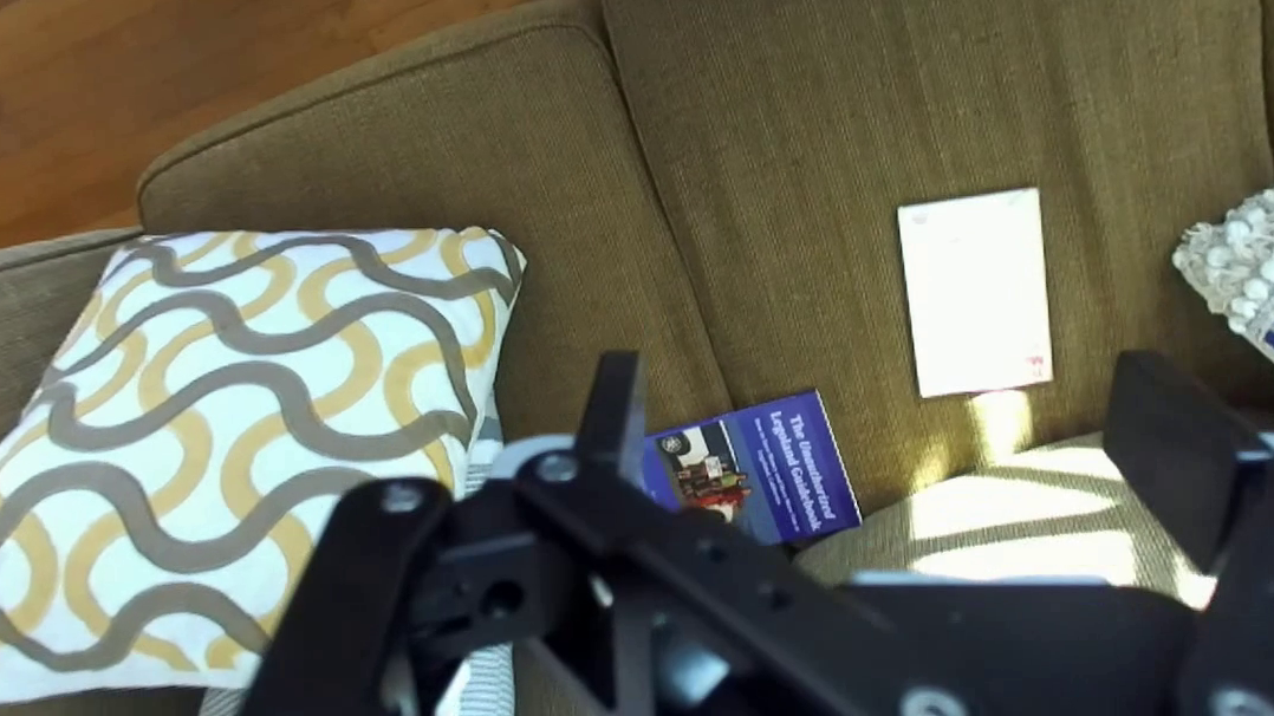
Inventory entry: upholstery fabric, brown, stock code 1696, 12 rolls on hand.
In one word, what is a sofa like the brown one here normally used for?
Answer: Sitting
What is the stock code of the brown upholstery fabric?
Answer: The stock code of the brown upholstery fabric is 1696.
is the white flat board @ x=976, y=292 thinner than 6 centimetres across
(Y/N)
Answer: N
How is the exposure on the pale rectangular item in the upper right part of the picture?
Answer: Overexposed and washed out
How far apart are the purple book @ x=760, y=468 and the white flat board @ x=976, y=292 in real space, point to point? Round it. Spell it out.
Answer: twenty-eight centimetres
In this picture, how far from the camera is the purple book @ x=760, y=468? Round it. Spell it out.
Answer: eighty-nine centimetres
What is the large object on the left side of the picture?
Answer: It is a white cushion with wavy grey and yellow lines.
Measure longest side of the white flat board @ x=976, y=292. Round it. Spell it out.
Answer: nineteen centimetres
